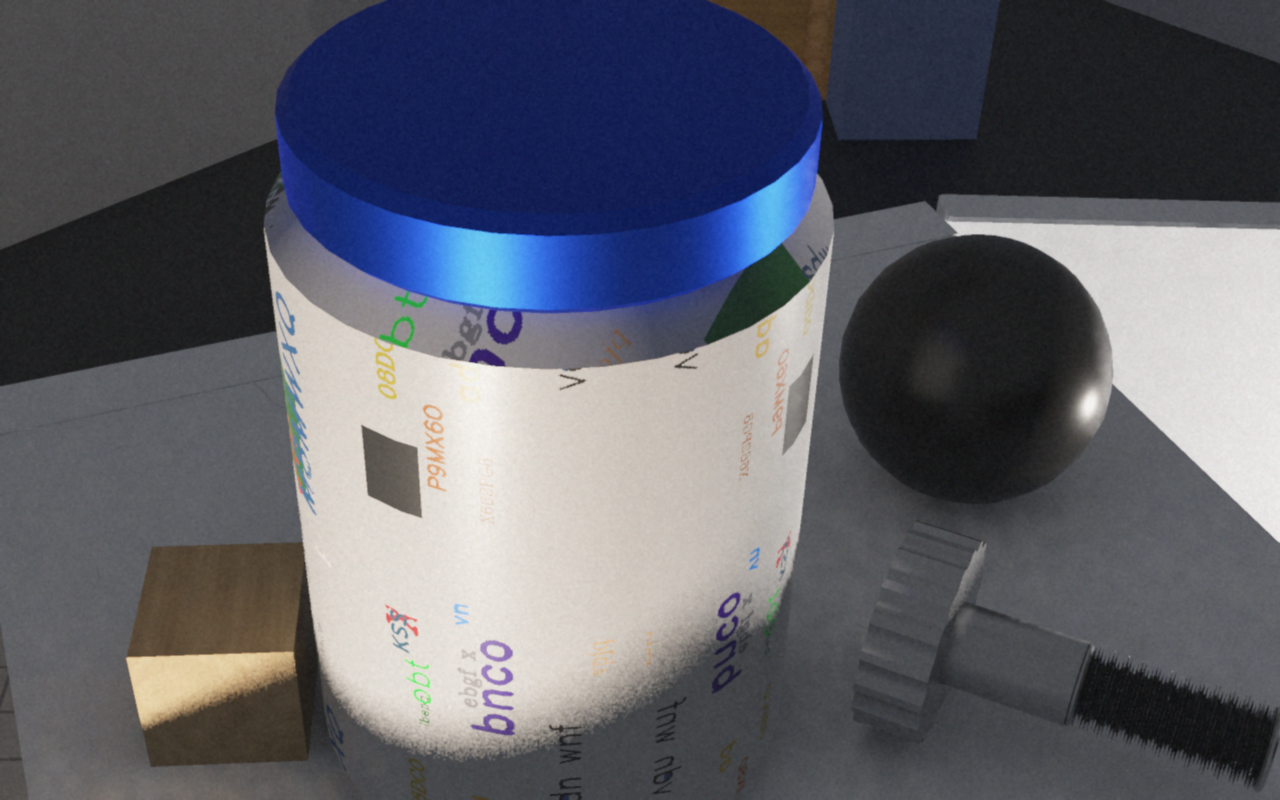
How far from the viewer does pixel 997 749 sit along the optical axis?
309 mm

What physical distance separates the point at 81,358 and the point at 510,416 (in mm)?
2672

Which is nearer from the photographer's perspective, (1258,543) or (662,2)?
(662,2)

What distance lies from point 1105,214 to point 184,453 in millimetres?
255

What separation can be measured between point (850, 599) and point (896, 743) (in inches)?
1.50

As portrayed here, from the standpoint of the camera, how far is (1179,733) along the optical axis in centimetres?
28.5

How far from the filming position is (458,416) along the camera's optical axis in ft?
0.73

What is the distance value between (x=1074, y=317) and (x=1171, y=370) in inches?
6.76

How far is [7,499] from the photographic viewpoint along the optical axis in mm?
356

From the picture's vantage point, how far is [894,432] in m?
0.34

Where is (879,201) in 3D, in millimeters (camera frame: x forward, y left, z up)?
(3212, -458, 380)

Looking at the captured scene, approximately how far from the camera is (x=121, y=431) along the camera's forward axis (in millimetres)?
376

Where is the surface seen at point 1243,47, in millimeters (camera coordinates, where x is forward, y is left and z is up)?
(3791, -1362, 796)

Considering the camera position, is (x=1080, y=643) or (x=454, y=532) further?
(x=1080, y=643)

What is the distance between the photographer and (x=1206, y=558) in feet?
1.16

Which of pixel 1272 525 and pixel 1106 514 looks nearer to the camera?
pixel 1106 514

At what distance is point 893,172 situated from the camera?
3.30 metres

